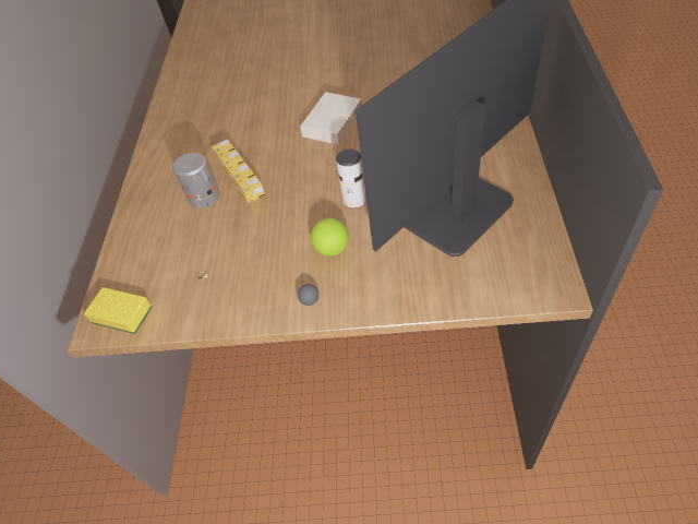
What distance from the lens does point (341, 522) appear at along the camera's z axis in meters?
1.730

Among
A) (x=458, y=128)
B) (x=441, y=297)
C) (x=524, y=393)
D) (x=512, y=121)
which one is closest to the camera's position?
(x=458, y=128)

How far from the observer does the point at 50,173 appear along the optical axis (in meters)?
1.367

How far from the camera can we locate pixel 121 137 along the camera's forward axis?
173.6cm

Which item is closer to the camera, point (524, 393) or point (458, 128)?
point (458, 128)

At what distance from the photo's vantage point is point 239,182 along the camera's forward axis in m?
1.292

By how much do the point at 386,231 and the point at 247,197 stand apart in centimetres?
41.2

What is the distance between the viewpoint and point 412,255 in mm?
1157

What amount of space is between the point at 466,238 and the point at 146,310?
66.4 cm

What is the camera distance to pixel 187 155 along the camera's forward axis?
1260 millimetres

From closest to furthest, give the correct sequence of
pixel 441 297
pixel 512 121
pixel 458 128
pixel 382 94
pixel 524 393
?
1. pixel 382 94
2. pixel 458 128
3. pixel 441 297
4. pixel 512 121
5. pixel 524 393

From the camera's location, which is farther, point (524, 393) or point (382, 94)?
point (524, 393)

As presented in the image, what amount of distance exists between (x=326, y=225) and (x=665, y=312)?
1550mm

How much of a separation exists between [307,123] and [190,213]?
36.3 centimetres

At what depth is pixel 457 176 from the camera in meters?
1.092

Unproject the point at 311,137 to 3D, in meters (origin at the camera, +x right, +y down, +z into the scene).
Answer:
(-0.094, -0.316, 1.415)

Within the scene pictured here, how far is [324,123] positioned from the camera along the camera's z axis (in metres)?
1.398

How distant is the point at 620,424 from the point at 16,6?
2048 mm

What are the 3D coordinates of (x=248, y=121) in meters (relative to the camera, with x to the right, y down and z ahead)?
(-0.265, -0.371, 1.491)

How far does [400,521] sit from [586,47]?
1.416 m

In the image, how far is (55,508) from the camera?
1.870m

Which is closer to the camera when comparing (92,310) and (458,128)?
(458,128)

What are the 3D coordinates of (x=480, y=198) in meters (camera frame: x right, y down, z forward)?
(0.292, -0.142, 1.221)
